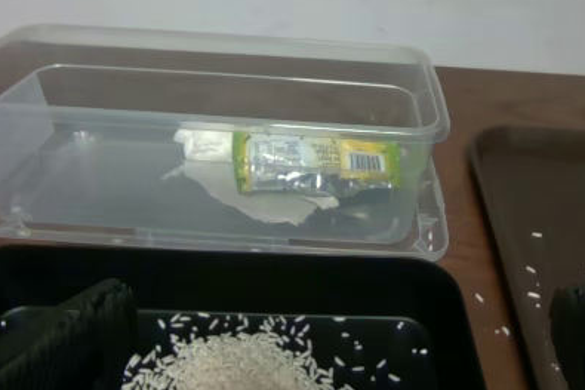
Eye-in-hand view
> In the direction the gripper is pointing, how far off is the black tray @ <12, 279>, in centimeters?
13.2 centimeters
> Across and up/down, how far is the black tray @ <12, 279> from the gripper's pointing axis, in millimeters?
Left: 184 millimeters; down: 115 millimeters
